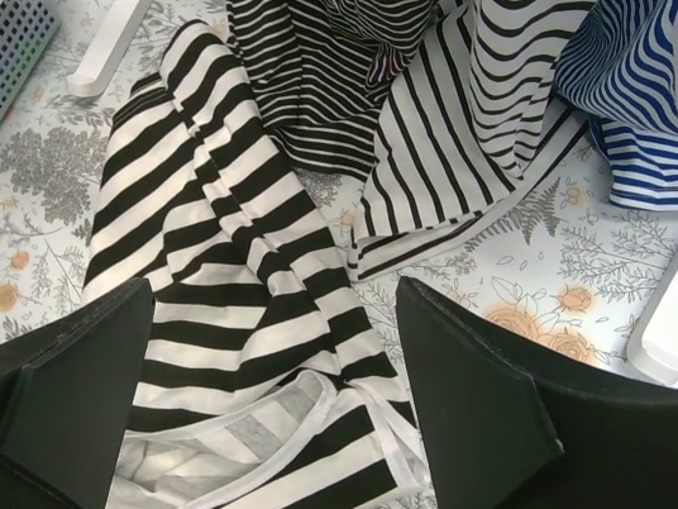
fingertip-to-black-and-white striped garment seen at [272, 414] distance:
255 mm.
